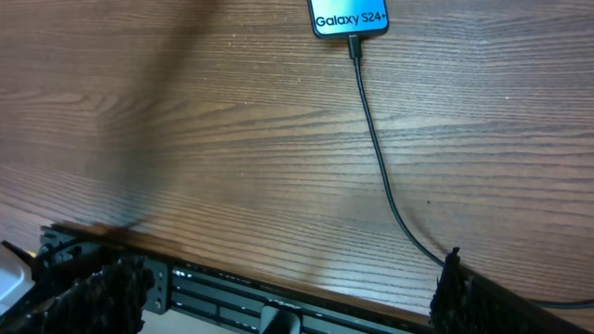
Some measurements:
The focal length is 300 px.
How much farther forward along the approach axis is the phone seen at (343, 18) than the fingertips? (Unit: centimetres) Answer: 25.7 cm
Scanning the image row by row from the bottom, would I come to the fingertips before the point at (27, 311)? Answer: no
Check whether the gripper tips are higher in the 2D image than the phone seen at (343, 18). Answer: no
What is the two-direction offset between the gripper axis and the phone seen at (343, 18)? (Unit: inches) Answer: right 1.8 in, up 3.2 in
